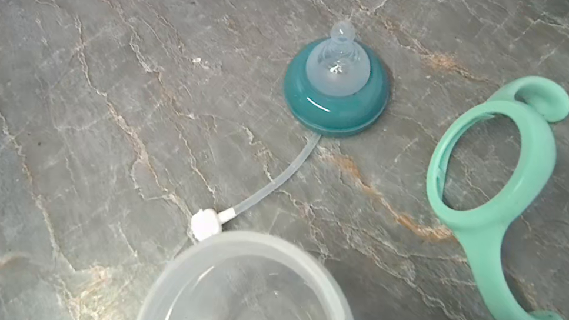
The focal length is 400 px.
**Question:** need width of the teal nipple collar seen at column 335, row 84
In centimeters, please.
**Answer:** 6.3 cm

